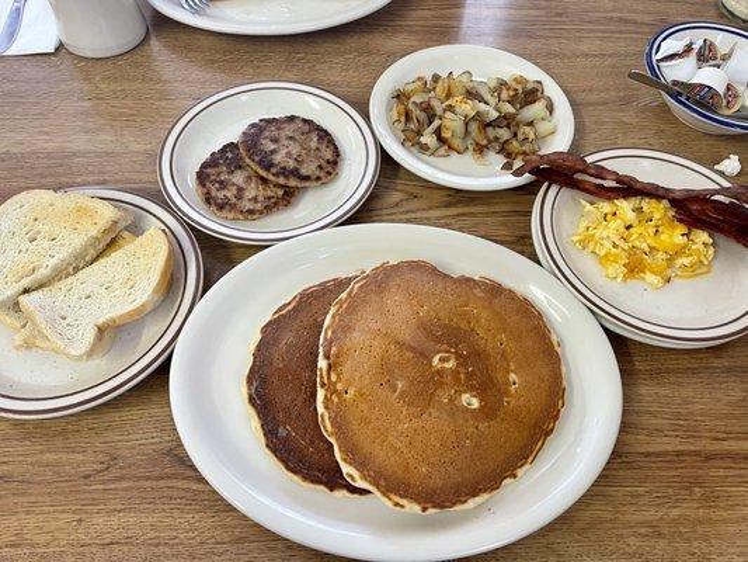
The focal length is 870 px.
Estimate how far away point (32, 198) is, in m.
0.663
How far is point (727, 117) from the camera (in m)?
0.753
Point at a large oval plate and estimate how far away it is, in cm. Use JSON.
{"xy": [480, 70], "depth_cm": 80.4}
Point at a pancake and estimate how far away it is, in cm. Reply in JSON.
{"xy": [435, 385], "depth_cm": 56.6}
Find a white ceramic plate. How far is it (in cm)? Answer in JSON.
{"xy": [229, 127], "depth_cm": 75.2}
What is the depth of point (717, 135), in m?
0.779
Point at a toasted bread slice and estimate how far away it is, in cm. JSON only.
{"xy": [101, 295], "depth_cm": 62.7}
